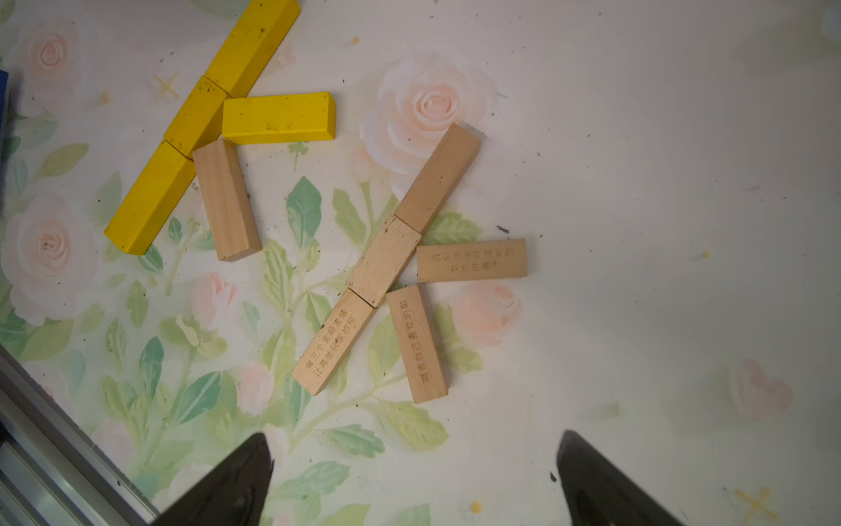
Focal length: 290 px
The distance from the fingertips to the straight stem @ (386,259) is 5.3 inches.
